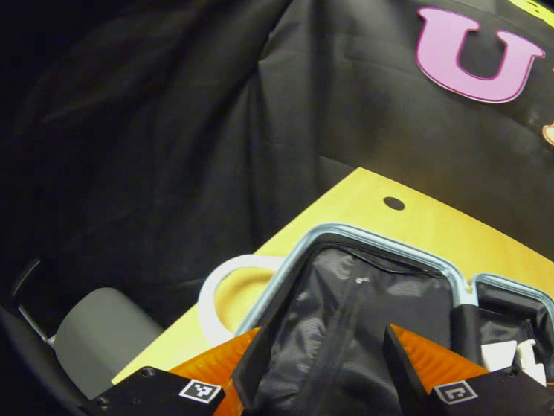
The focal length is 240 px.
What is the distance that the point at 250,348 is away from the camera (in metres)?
0.105

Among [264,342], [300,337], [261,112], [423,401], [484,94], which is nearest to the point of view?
[423,401]

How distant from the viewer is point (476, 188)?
44.9 centimetres

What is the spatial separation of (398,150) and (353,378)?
0.579m

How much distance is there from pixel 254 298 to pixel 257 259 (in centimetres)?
5.5

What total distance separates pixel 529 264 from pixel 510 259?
87mm

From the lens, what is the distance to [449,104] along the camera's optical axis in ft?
1.297

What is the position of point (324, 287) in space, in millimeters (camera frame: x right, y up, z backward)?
(54, -107, -263)

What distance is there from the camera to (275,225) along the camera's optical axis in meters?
0.845

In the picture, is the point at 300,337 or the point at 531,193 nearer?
the point at 300,337

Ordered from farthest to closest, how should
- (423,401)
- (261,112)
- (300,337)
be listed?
(261,112) → (300,337) → (423,401)

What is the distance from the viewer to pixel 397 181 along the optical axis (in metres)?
0.593

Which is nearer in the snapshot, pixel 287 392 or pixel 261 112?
pixel 287 392

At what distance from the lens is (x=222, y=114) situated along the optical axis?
605 millimetres

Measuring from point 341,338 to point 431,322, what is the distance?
11.0 cm

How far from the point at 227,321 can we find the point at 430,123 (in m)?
0.603

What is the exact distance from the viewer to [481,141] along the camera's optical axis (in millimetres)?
385

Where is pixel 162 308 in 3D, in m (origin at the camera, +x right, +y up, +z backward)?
(-0.446, -0.389, -0.734)

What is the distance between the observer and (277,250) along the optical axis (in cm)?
35.9

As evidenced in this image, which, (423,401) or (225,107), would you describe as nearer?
(423,401)

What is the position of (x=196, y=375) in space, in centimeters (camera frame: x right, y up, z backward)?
(-4.3, -8.1, -7.8)

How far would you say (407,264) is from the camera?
0.275 meters

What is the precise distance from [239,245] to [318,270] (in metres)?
0.572
